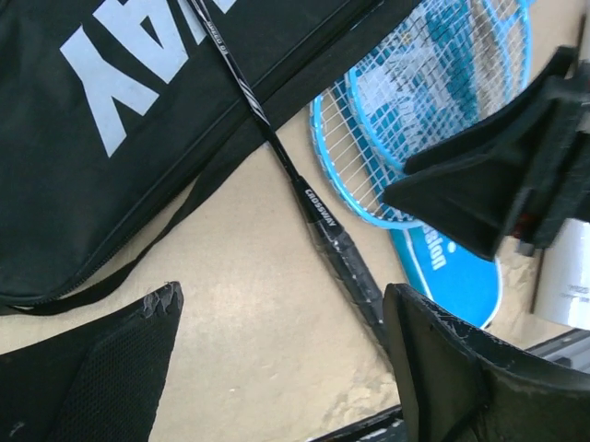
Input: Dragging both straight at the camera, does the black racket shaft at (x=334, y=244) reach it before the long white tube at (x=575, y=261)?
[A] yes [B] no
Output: A
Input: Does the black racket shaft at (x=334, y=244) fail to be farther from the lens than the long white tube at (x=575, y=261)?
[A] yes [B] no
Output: A
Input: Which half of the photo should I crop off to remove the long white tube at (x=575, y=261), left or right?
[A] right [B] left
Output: A
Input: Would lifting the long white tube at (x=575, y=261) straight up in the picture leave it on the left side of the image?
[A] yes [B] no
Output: B
